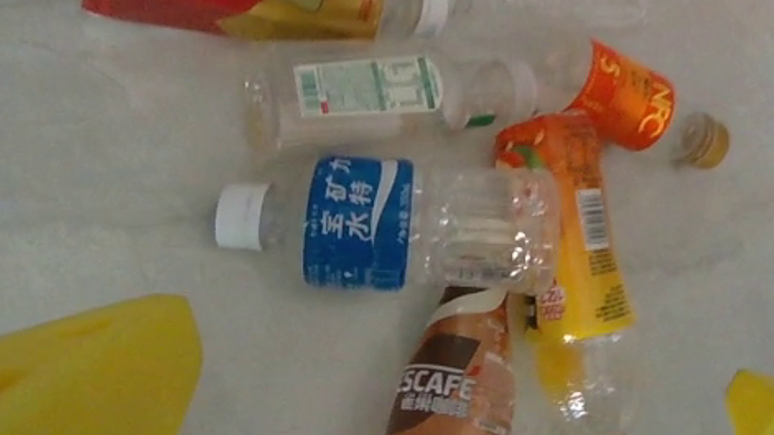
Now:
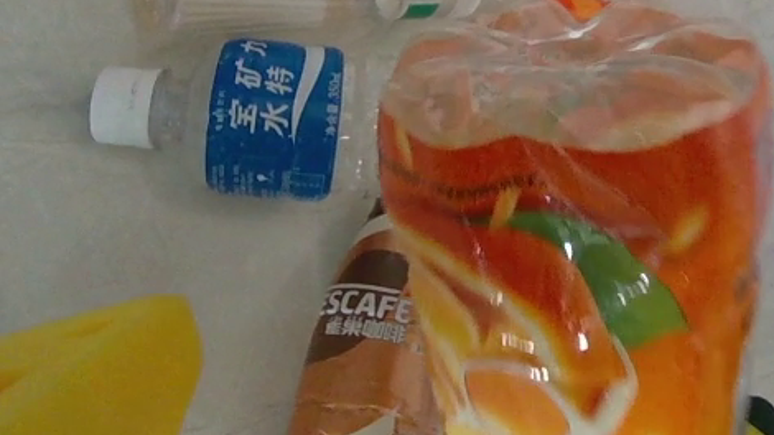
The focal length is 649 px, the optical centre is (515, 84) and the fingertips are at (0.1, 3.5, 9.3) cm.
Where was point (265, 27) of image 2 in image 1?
[351, 143]
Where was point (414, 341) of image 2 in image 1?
[476, 417]
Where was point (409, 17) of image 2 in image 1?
[471, 126]
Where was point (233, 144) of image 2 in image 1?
[324, 247]
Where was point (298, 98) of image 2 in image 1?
[376, 207]
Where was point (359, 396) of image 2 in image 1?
out of view
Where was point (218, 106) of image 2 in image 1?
[312, 216]
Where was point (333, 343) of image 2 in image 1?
[407, 417]
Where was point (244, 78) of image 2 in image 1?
[332, 192]
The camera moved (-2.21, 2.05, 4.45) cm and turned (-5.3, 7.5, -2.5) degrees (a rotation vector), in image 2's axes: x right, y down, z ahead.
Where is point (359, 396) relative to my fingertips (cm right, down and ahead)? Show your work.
Match in image 1: out of view, so can't triangulate
Depth by eye ≈ 23.9 cm
Right of the camera = (x - centre x) * depth / focal length = (359 - 515) * 23.9 / 649 = -5.7 cm
Down from the camera = (y - centre y) * depth / focal length = (396 - 84) * 23.9 / 649 = 11.5 cm
Offset = (right, down, depth) - fingertips = (-5.7, 11.5, 23.9) - (0.1, 3.5, 9.3) = (-5.8, 8.0, 14.6) cm
Between the fingers? no
